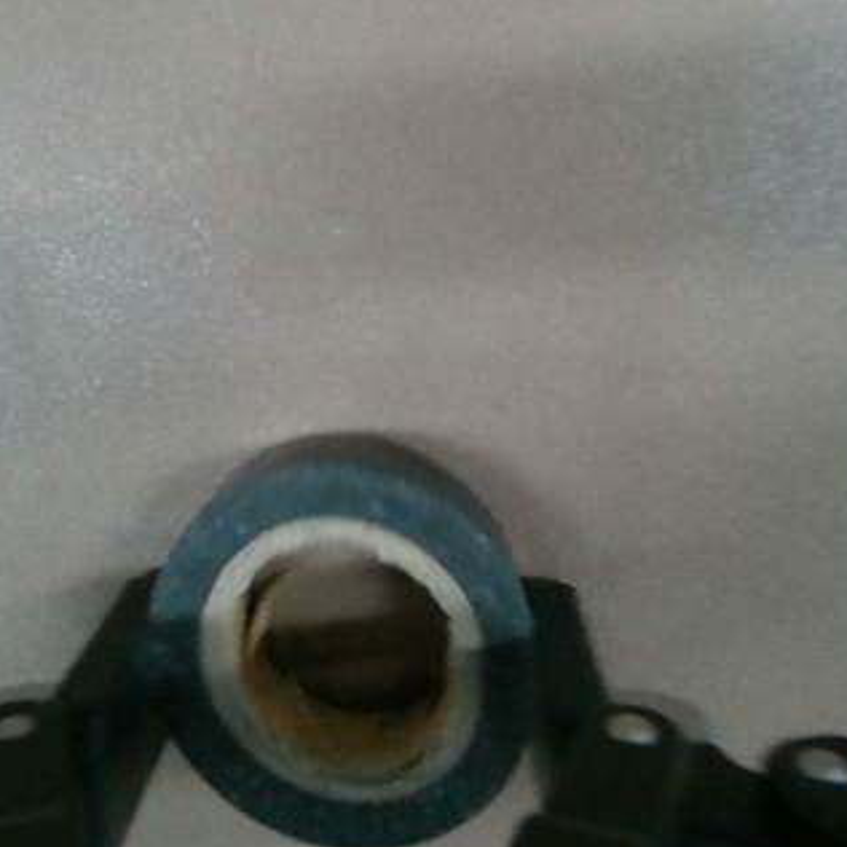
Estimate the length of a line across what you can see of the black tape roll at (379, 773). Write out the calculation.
Actual span ≈ 4.9 cm
Edge pixels: (167, 715), (516, 579)
Span in pixels = √((516 - 167)² + (715 - 579)²) = 375 px
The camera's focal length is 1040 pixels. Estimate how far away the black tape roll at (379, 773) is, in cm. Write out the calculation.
Distance from the camera = focal length × actual span / span in pixels = 1040 × 4.9 / 375 = 13.6 cm
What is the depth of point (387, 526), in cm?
13.2
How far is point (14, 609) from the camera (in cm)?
15.1
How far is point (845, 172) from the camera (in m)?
0.14
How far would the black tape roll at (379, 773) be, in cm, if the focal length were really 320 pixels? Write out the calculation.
Distance from the camera = focal length × actual span / span in pixels = 320 × 4.9 / 375 = 4.2 cm
